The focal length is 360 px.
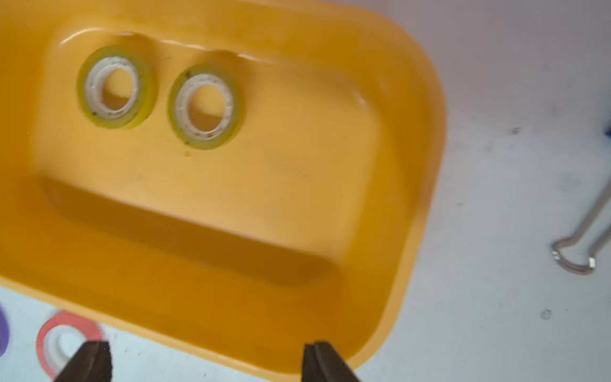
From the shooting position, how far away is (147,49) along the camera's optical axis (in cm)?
20.8

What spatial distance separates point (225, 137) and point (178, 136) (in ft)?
0.095

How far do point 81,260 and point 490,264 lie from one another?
0.257 m

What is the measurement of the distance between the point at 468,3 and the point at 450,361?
199 millimetres

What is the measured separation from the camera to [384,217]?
0.217 m

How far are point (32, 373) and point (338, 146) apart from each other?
276 mm

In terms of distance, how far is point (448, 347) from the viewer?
0.254 m

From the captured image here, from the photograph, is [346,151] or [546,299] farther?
[546,299]

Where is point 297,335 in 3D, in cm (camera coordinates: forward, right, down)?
(21.4, -0.7, 7.6)

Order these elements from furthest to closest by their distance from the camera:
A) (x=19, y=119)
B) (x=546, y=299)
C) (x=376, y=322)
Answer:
(x=546, y=299)
(x=19, y=119)
(x=376, y=322)

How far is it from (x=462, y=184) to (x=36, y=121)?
27.8 centimetres

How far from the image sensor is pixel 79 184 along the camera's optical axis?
219 mm

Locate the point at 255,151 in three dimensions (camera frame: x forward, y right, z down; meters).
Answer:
(0.224, -0.033, -0.024)

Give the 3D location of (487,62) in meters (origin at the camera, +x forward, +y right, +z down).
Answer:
(0.228, 0.098, -0.069)

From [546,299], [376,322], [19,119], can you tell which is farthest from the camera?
[546,299]

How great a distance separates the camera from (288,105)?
221 millimetres

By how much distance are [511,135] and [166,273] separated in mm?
222

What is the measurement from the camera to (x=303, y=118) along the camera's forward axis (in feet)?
0.732

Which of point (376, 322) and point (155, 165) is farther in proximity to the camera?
point (155, 165)

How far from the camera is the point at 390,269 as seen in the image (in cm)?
19.0

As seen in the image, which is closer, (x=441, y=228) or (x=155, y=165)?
(x=155, y=165)

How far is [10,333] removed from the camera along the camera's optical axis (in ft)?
0.770

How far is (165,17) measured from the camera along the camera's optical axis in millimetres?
184
